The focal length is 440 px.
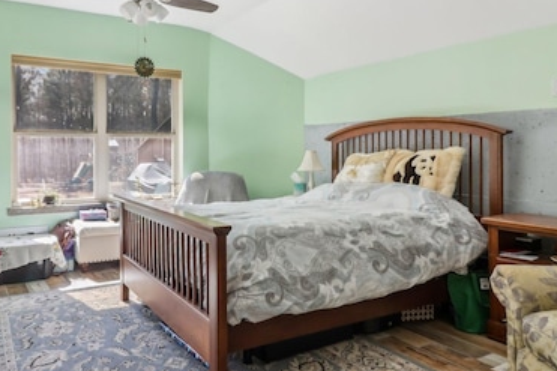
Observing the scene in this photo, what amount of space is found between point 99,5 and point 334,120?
267 cm

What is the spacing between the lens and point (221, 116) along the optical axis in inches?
210

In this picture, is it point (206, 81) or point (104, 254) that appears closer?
point (104, 254)

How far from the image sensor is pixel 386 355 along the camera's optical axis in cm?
269

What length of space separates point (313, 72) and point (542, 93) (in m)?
2.24

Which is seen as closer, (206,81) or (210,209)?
(210,209)

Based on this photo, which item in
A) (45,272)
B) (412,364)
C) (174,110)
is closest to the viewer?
(412,364)

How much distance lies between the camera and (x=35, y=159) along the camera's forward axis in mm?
4354

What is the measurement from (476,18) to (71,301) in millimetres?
3673

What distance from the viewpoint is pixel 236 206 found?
3.34 meters

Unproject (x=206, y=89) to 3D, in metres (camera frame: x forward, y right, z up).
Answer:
(5.36, -0.91, 1.19)

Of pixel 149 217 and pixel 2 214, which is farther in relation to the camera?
pixel 2 214

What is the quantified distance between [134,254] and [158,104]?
2.44m

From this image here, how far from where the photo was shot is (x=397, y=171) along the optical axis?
3701mm

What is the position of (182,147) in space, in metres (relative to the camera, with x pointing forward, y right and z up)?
(5.22, -1.17, 0.46)

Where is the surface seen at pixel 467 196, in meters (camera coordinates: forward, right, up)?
(3.64, 1.40, -0.07)

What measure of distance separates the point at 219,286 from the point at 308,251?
22.2 inches

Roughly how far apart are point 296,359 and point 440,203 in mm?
1481

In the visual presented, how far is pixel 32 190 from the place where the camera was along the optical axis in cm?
435

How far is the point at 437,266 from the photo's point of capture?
9.66 feet

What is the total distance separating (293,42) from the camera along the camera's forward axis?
4599 millimetres

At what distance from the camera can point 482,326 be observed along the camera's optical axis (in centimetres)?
311

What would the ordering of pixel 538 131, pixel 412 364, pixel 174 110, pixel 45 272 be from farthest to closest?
pixel 174 110 > pixel 45 272 > pixel 538 131 > pixel 412 364
